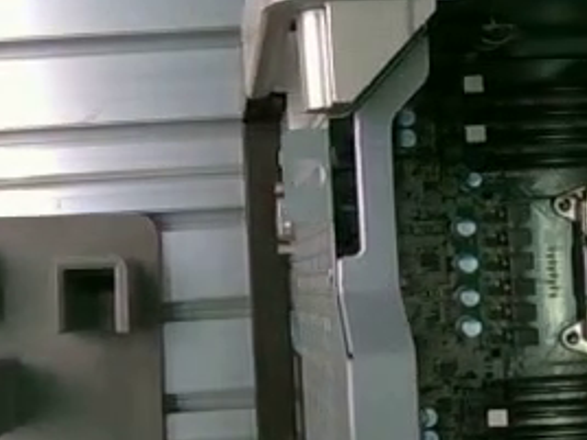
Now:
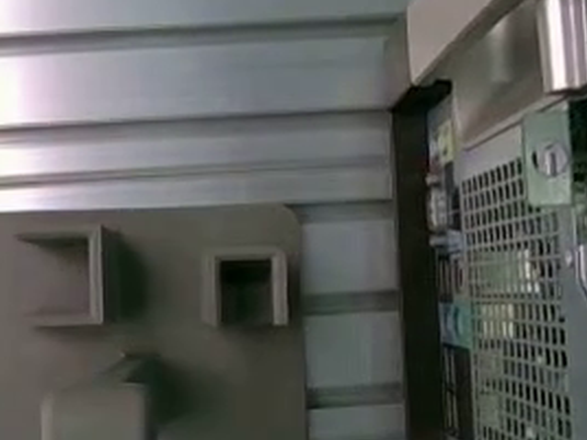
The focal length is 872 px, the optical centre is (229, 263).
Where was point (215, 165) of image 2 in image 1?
[77, 174]
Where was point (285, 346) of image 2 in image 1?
[139, 352]
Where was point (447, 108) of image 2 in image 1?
[285, 120]
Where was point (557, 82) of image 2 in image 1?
[312, 101]
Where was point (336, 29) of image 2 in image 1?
[196, 41]
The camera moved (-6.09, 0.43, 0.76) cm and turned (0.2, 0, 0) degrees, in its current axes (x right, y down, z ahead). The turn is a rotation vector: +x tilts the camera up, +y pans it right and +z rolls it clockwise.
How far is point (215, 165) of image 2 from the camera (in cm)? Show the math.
Match in image 1: (77, 174)
Lens distortion: small
With the camera's turn undone = (77, 174) rotated by (-0.2, 0, 0) degrees = (77, 177)
Disparity in x = 77 - 215 = -138 px
Pixels from centre = 77 - 229 = -152 px
Depth = (focal length * move right - pixels from centre * move ahead) / disparity = (872 * (-6.09) - (-152) * 0.76) / (-138) = (-5310.48 - (-115.52)) / (-138) = -5194.96 / (-138) = 37.6 cm
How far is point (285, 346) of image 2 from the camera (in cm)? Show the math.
Match in image 1: (139, 352)
Lens distortion: small
With the camera's turn undone = (139, 352) rotated by (-0.2, 0, 0) degrees = (139, 355)
Disparity in x = 139 - 285 = -146 px
Pixels from centre = 139 - 229 = -90 px
Depth = (focal length * move right - pixels from centre * move ahead) / disparity = (872 * (-6.09) - (-90) * 0.76) / (-146) = (-5310.48 - (-68.4)) / (-146) = -5242.08 / (-146) = 35.9 cm
